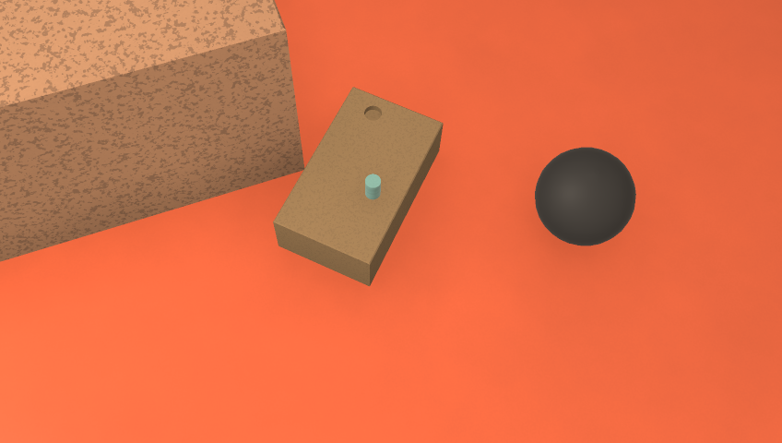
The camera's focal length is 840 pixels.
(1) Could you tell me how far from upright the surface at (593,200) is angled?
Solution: 56 degrees
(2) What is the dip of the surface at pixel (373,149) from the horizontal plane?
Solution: 0 degrees
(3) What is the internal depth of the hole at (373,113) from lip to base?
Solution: 0.003 meters
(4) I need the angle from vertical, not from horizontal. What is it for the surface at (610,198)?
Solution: 55 degrees
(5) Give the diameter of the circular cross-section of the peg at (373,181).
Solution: 0.007 meters
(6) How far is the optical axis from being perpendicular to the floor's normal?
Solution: 64 degrees
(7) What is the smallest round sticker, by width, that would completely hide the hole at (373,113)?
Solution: 0.008 meters
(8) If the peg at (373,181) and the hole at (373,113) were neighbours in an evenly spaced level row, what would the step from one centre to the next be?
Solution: 0.041 meters
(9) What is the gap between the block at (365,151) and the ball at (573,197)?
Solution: 0.049 meters
